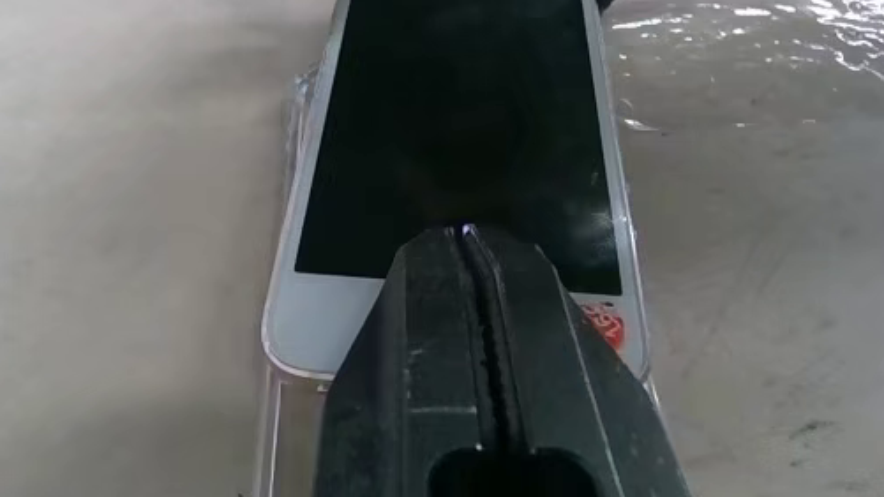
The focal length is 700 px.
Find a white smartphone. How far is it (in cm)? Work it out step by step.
Pixel: (461, 104)
Opposite edges: (302, 149), (618, 149)
Size in the image = 618 - 302 = 316 px
True size ≈ 5.6 cm
Distance = focal length × true size / size in the image = 700 × 5.6 / 316 = 12.4 cm
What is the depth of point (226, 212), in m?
0.132
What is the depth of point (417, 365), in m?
0.066
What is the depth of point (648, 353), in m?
0.103
